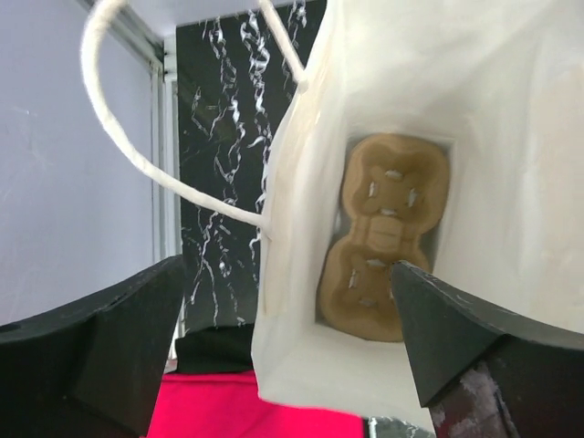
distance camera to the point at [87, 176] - 39.2 cm
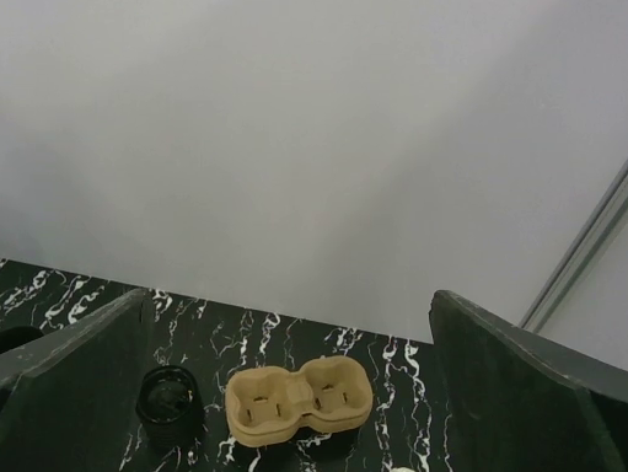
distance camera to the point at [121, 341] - 11.9 cm
